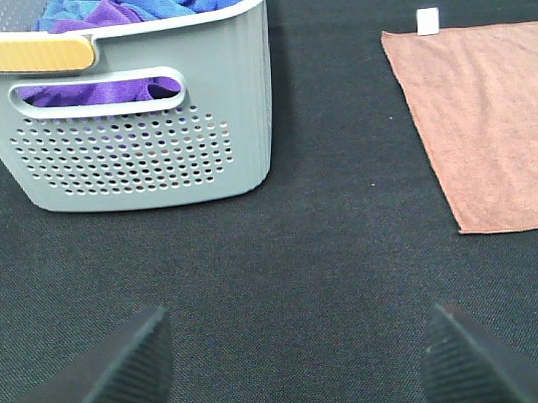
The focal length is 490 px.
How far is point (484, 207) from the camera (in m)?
0.466
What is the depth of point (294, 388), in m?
0.359
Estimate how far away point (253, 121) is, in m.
0.416
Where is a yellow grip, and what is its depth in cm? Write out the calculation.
Pixel: (32, 55)
Endpoints: (36, 32), (36, 72)
Size in pixels = 72 − 32 = 40 px
Real size ≈ 2.6 cm
Depth = focal length × real size / size in pixels = 490 × 2.6 / 40 = 31.9 cm
